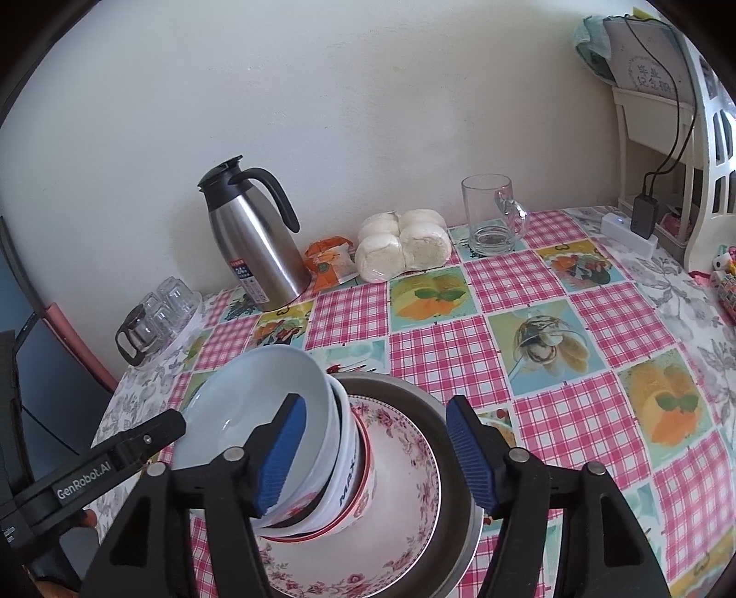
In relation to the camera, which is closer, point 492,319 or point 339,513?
point 339,513

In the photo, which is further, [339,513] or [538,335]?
[538,335]

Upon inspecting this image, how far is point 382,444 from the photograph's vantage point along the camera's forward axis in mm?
223

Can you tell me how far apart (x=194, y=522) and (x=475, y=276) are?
0.509 meters

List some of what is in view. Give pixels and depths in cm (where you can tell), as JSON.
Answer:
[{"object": "pink floral plate", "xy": [395, 528], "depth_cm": 16.6}, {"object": "steel basin", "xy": [455, 515], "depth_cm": 14.6}, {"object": "glass mug", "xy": [491, 221]}, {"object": "steel thermos jug", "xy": [252, 238], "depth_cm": 41.7}]

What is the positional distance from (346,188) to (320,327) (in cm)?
28.9

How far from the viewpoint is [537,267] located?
36.2 centimetres

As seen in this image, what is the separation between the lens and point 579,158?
15.96 inches

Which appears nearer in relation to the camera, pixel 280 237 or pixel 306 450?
pixel 306 450

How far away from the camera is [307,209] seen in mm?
538

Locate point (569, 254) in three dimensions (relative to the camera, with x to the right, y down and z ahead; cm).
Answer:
(31.0, -11.1, 35.9)

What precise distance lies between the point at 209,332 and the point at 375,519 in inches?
19.89

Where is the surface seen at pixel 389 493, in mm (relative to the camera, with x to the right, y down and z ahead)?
(12, 131, 190)

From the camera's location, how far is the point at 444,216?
0.537 meters

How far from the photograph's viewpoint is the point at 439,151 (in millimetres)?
450

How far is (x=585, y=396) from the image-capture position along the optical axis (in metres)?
0.214

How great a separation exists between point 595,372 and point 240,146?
0.680 meters

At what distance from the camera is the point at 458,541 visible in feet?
0.430
